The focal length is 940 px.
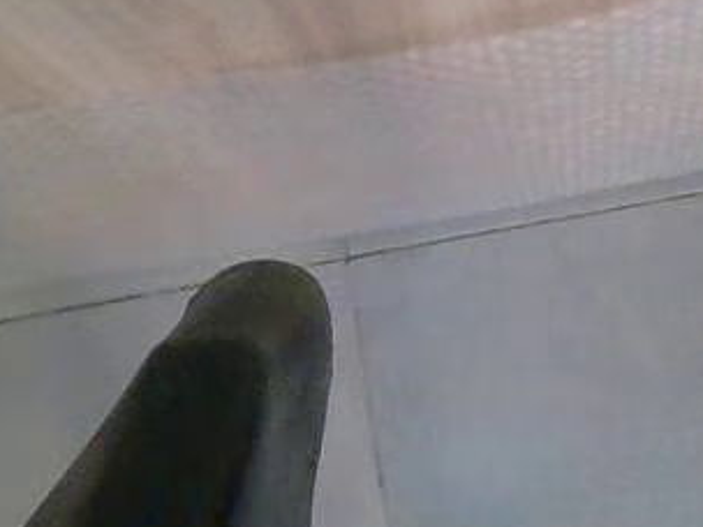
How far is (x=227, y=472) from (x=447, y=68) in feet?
1.25

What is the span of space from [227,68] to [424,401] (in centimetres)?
32.6

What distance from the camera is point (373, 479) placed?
65.7 cm

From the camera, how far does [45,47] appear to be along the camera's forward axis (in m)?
0.37

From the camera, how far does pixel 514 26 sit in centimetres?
39.4

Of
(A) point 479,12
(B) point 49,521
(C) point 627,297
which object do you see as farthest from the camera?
(C) point 627,297

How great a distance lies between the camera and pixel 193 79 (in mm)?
410

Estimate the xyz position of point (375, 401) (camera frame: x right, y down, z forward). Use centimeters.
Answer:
(1.8, 9.8, 66.3)

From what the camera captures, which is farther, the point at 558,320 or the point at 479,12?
the point at 558,320

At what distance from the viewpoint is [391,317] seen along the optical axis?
0.66 meters

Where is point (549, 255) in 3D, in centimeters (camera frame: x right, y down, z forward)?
(13.8, -0.6, 63.5)

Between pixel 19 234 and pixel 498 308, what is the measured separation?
318 mm

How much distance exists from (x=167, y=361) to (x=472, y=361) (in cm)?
58.3

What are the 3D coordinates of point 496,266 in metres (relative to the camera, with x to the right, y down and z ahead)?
(0.102, 0.002, 0.643)

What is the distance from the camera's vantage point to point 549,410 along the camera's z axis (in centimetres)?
63.2

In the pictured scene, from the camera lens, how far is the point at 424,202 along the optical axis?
64.8cm

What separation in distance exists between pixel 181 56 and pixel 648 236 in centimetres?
36.2

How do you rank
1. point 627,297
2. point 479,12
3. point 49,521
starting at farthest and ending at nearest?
1. point 627,297
2. point 479,12
3. point 49,521

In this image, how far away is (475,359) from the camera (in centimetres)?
64.4

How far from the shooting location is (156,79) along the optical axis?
0.41 m

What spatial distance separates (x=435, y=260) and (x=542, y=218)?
0.08 m

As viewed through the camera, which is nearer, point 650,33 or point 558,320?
point 650,33

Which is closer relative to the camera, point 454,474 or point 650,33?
point 650,33
